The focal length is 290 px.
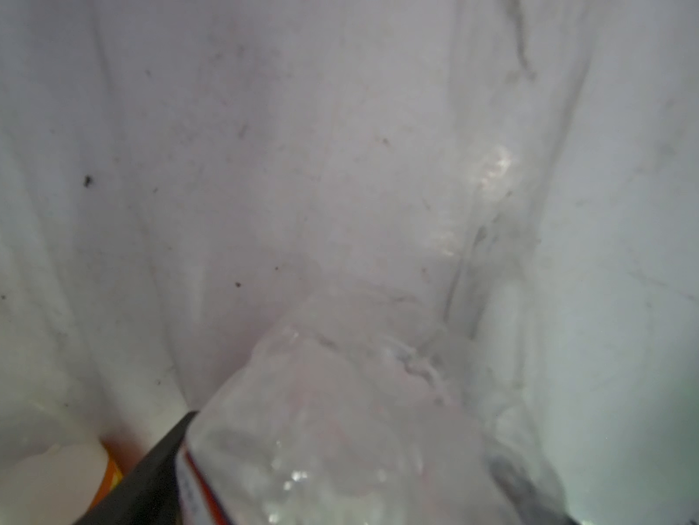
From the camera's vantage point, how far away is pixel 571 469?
0.106 meters

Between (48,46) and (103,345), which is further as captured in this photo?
(103,345)

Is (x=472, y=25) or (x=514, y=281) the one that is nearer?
(x=472, y=25)

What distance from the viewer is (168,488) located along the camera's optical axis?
6.6 centimetres

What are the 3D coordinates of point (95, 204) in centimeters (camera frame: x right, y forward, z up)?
(-7.2, 7.5, 1.5)

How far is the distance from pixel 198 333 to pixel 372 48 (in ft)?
0.287

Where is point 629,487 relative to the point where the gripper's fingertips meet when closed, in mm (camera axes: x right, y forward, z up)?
(102, 13, -21)

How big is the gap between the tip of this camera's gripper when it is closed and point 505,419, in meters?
0.059

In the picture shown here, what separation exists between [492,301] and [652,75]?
5.5cm

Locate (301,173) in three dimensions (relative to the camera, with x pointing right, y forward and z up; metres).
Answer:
(-0.012, 0.073, 0.021)

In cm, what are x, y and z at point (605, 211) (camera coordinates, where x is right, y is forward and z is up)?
(6.0, 7.6, 1.2)

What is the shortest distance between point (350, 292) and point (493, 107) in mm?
53

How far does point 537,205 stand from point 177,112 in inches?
3.56

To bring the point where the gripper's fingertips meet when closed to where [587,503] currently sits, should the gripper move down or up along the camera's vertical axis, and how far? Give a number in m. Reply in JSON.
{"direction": "down", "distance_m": 0.029}

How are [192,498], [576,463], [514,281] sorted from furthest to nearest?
[576,463] > [514,281] > [192,498]

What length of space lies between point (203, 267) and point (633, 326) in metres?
0.119

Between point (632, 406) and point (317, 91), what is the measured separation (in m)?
0.121

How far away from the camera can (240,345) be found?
0.091 metres

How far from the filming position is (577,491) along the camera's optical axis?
11.0 centimetres

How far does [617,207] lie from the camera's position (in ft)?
0.249

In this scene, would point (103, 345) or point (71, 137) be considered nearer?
point (71, 137)

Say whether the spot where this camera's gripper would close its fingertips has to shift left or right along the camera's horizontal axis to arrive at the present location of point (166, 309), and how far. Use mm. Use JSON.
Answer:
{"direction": "left", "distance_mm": 46}

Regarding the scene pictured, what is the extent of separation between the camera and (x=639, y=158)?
0.236 feet

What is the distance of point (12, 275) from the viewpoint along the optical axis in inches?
3.28

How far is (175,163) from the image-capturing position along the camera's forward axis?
0.072 m

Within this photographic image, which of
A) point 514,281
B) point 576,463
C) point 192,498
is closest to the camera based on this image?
point 192,498

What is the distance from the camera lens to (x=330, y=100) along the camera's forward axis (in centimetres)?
6.7
